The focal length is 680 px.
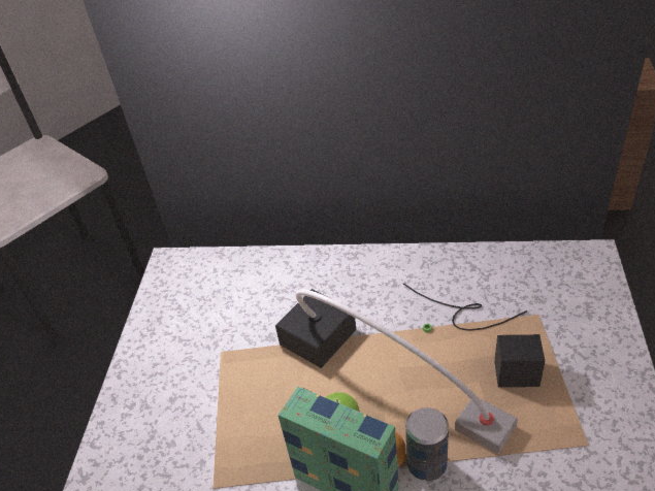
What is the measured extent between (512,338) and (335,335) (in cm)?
32.1

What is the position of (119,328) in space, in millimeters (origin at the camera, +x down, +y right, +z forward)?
(288, -721, 2362)

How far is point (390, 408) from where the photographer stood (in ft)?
3.96

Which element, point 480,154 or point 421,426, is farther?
point 480,154

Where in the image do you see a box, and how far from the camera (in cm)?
(519,360), 116.1 cm

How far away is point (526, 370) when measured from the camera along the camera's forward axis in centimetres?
117.8

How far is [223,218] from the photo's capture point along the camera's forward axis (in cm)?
165.8

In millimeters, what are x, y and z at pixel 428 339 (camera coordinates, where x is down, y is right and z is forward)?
(182, 195, 1311)

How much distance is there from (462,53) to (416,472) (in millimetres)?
776

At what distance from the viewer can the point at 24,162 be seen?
2338mm

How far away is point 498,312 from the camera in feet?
4.42

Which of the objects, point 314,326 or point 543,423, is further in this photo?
point 314,326

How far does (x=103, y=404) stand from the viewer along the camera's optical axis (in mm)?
1279

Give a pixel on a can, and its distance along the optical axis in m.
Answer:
[427, 444], 1.019 m

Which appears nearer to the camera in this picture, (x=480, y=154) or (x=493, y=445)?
(x=493, y=445)

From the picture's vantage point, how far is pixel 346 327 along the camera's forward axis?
1305 mm

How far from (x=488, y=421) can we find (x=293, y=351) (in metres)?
0.39

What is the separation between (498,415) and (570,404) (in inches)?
5.44

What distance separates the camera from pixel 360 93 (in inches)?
54.82
